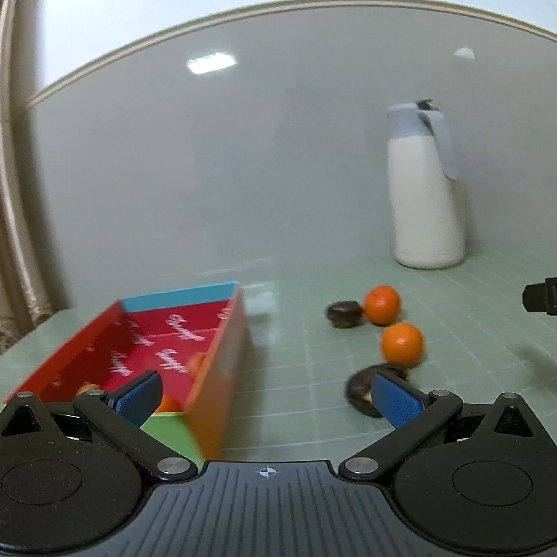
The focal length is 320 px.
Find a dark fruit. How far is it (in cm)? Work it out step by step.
Location: (344, 314)
Edge pixels: (325, 314), (363, 314)
Apparent span = 363 - 325 = 38 px
Real span: about 4.0 cm
Distance from the camera = focal length * real span / apparent span = 320 * 4.0 / 38 = 33.7 cm
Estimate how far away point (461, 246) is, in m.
0.440
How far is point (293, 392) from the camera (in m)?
0.250
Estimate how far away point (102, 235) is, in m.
0.614
